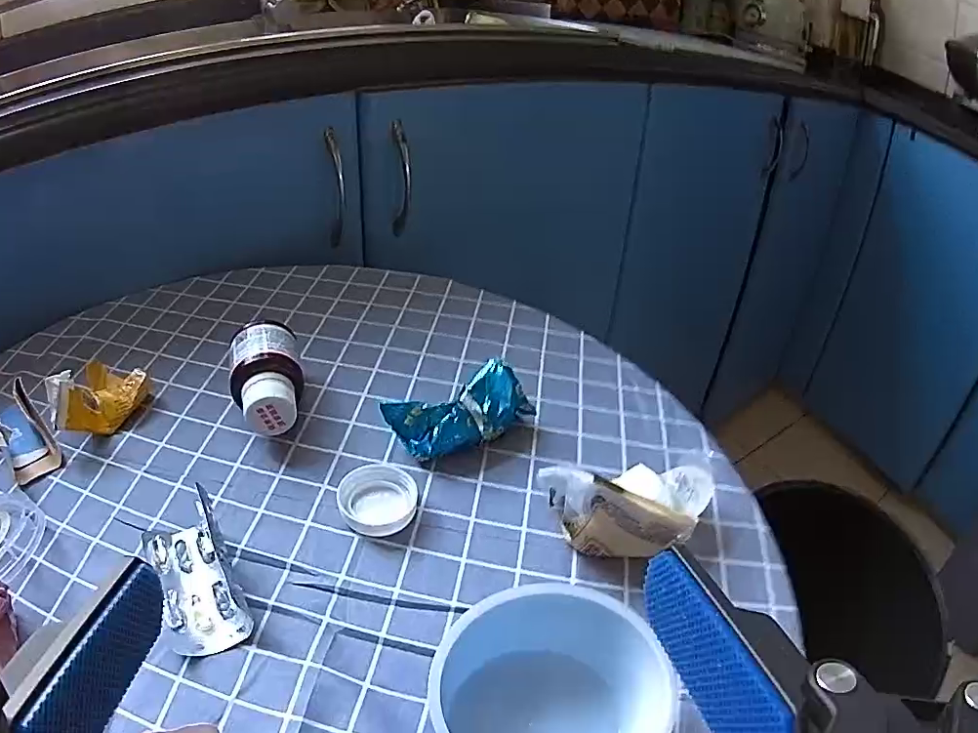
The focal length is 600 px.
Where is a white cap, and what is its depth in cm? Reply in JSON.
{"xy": [376, 500], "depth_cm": 30.7}
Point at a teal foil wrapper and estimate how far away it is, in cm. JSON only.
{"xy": [455, 410], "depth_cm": 32.6}
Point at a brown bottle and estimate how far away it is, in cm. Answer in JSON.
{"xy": [264, 370], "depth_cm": 33.6}
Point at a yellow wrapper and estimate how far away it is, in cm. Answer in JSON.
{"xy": [103, 394], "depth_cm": 35.1}
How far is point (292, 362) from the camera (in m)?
0.346
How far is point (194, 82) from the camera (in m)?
0.412
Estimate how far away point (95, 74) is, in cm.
42.6
